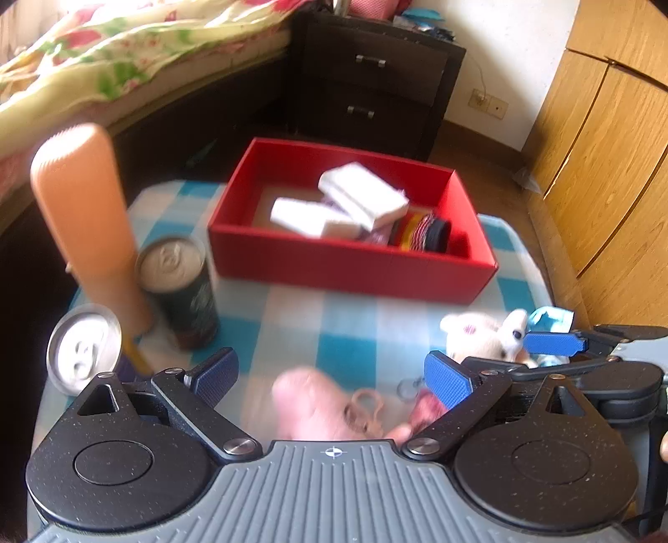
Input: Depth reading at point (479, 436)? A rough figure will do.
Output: ~0.06 meters
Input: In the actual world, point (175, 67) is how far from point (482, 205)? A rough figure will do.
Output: ~0.99 meters
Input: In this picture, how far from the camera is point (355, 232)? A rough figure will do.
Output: ~0.32 meters
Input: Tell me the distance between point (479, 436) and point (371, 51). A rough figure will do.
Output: ~1.02 meters
